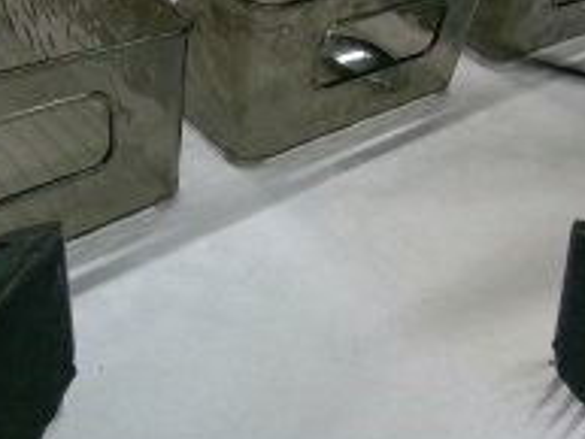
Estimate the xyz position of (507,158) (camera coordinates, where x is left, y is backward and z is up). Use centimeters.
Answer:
(-10.6, -32.9, 3.0)

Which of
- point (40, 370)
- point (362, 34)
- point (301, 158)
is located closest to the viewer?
point (40, 370)

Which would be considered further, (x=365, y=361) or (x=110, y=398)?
(x=365, y=361)

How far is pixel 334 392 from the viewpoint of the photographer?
21.3 cm

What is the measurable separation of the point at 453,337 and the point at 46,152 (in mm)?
170

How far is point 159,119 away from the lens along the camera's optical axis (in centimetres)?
23.5

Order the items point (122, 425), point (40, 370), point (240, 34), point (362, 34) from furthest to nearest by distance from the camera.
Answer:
point (362, 34)
point (240, 34)
point (122, 425)
point (40, 370)

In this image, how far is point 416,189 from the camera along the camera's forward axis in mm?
300

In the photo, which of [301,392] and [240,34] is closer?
[301,392]

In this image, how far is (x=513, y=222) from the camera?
29.2 centimetres

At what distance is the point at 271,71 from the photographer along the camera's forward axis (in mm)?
263

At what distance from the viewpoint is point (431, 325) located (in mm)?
240

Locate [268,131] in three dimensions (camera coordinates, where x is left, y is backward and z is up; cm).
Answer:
(1.1, -28.4, 3.8)

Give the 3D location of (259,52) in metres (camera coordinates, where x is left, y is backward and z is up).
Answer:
(0.013, -0.253, 0.064)

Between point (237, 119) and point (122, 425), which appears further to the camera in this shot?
point (237, 119)

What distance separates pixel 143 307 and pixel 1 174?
0.090m

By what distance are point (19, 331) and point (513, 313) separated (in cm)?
20.8

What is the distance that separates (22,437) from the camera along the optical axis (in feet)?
0.267

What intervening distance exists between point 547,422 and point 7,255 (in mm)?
188

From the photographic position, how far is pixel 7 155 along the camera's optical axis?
263 millimetres

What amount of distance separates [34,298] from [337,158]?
0.233 metres

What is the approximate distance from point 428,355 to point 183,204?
0.113 m

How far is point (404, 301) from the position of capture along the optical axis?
247mm
